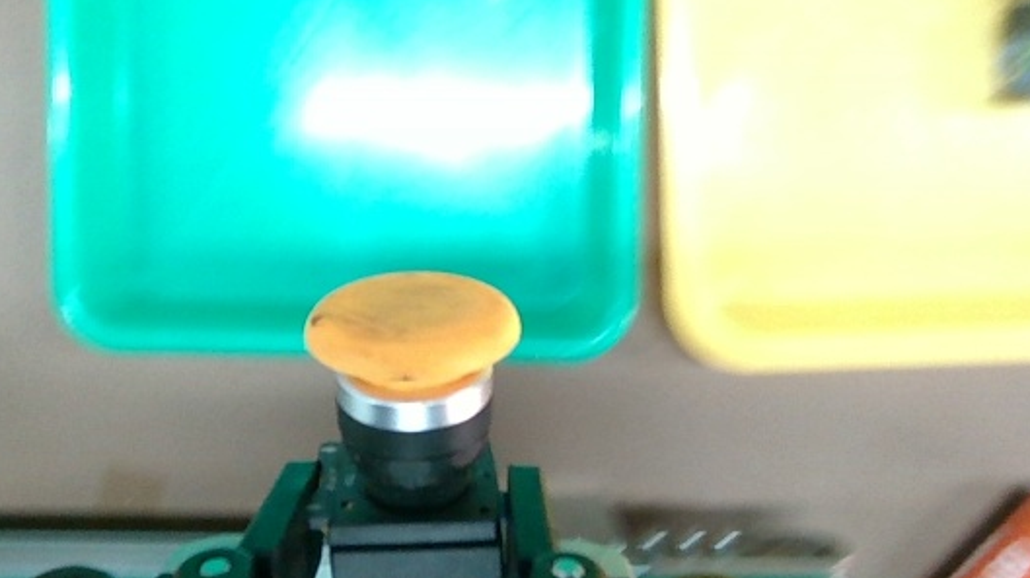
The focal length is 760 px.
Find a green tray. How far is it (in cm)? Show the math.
Position in the image: (343, 59)
Opposite edges: (47, 63), (643, 63)
Size in the image = 643 − 47 = 596 px
True size ≈ 25.0 cm
Distance from the camera = focal length × true size ÷ size in the image = 760 × 25.0 ÷ 596 = 31.9 cm
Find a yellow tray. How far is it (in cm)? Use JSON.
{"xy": [851, 154], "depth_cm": 33.7}
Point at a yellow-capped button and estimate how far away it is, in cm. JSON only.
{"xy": [413, 320], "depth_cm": 13.8}
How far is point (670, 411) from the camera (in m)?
0.348
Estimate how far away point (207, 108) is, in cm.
34.0
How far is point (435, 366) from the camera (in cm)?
12.6
